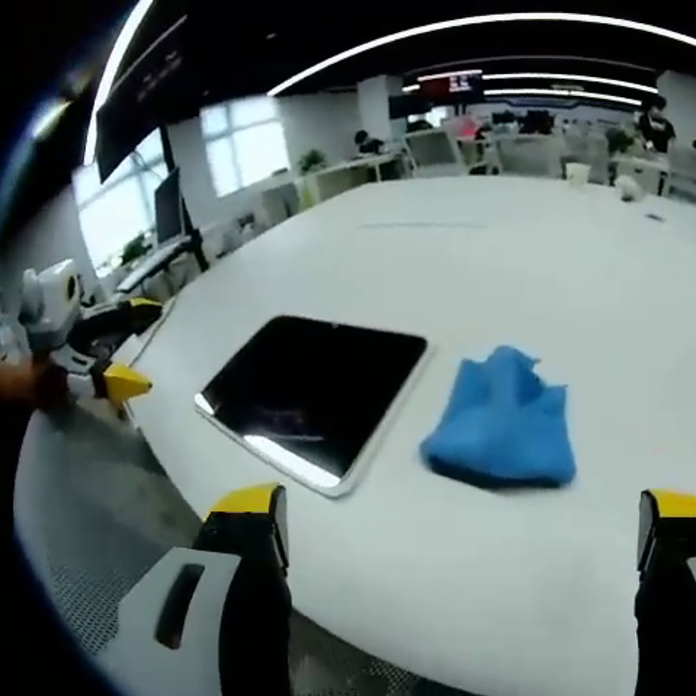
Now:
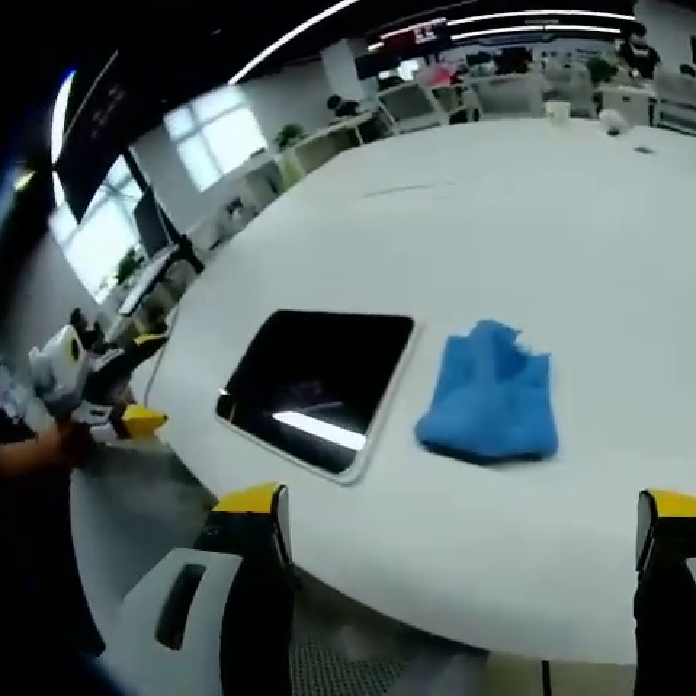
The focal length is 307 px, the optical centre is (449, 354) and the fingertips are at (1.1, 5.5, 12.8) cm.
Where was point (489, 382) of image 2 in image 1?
[506, 404]
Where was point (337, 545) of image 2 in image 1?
[318, 562]
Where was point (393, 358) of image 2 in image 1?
[401, 375]
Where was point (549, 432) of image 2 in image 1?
[567, 457]
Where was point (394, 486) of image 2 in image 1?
[391, 504]
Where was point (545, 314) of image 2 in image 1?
[559, 350]
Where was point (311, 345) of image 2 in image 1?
[313, 353]
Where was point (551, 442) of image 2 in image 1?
[568, 467]
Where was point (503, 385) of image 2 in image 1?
[519, 409]
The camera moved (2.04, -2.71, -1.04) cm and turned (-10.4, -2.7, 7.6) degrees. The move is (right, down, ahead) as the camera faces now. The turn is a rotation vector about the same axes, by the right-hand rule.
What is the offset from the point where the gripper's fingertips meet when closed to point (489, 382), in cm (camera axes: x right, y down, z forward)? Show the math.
Same point in image 1: (506, 404)
Lens distortion: small
With the camera's turn undone = (506, 404) rotated by (10.4, 2.7, -7.6) degrees = (523, 339)
Disparity in y = 339 - 382 = -43 px
Pixels from centre = 339 - 354 = -15 px
Depth = (focal length * move down - pixels from centre * move ahead) / disparity = (307 * (-2.71) - (-15) * (-1.04)) / (-43) = (-831.97 - 15.6) / (-43) = -847.57 / (-43) = 19.7 cm
Right of the camera = (x - centre x) * depth / focal length = (489 - 449) * 19.7 / 307 = 2.6 cm
Down from the camera = (y - centre y) * depth / focal length = (382 - 354) * 19.7 / 307 = 1.8 cm
Offset = (right, down, depth) - fingertips = (2.6, 1.8, 19.7) - (1.1, 5.5, 12.8) = (1.5, -3.7, 6.9) cm
Would the fingertips close on that exact spot? no
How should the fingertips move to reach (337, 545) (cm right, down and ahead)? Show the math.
Same point in image 1: (318, 562)
Lens distortion: too large to triangulate
Estimated depth ≈ 17.5 cm
Right of the camera ≈ -7.9 cm
Down from the camera ≈ 13.5 cm
Offset = (right, down, depth) - fingertips = (-7.9, 13.5, 17.5) - (1.1, 5.5, 12.8) = (-9.0, 8.0, 4.7) cm
Would the fingertips close on that exact spot? no
